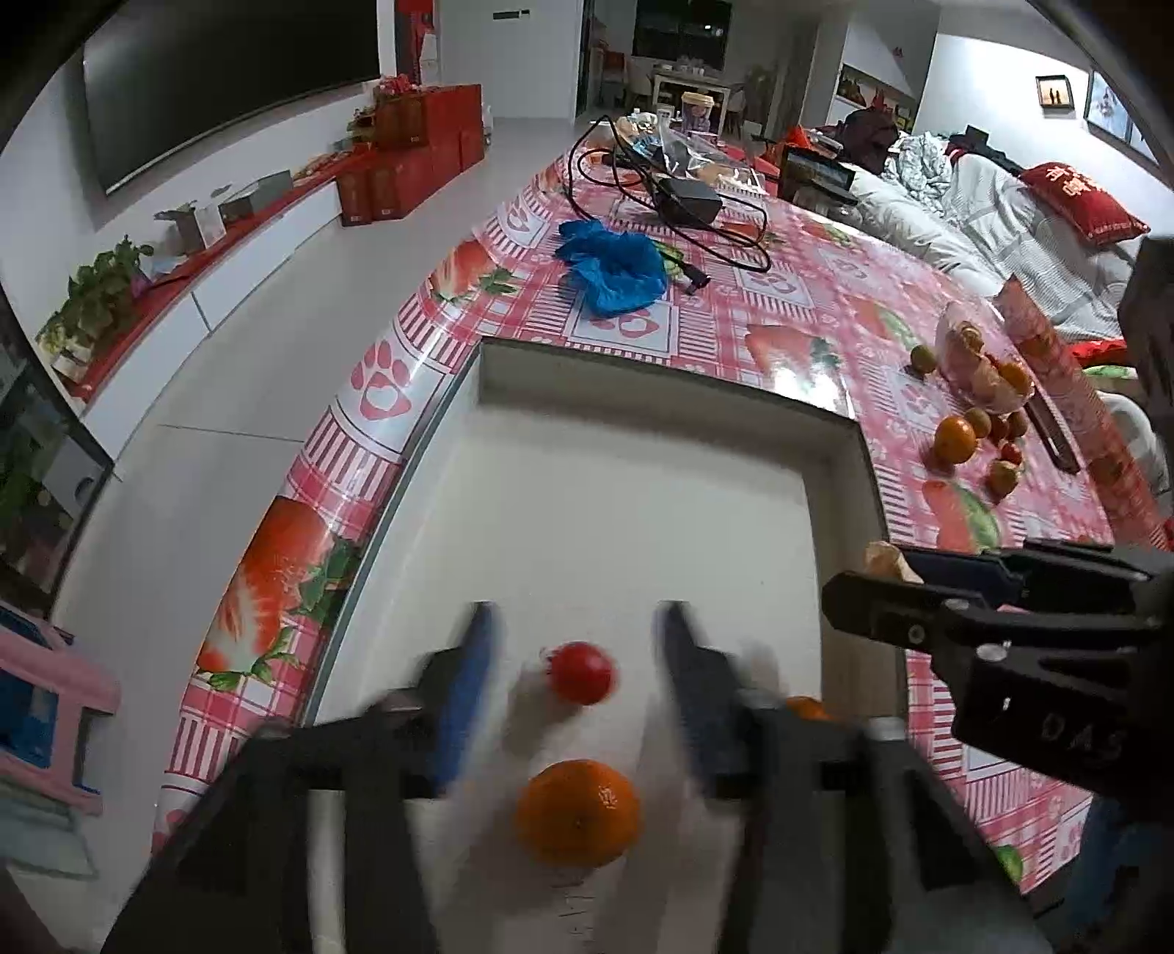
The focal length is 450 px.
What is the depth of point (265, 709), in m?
0.132
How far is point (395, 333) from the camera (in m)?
0.221
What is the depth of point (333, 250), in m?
1.440
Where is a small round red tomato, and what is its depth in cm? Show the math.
Location: (580, 667)
Edge pixels: (549, 673), (615, 673)
Apparent size = 615 - 549 = 66 px
Actual size ~ 2.1 cm
Distance from the camera = focal length * actual size / apparent size = 450 * 2.1 / 66 = 14.3 cm
